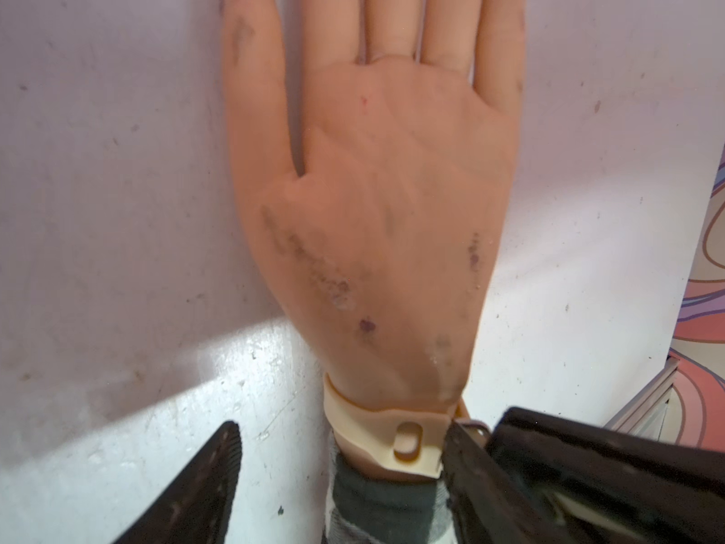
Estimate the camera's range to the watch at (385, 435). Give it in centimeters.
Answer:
Approximately 11.0cm.
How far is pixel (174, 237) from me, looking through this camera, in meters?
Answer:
Approximately 0.088m.
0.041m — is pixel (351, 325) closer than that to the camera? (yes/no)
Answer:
No.
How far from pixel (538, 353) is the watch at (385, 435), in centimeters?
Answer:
Approximately 18.7cm.
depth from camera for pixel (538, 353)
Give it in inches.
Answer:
Approximately 9.8in.
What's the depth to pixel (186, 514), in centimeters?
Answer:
Approximately 6.1cm.
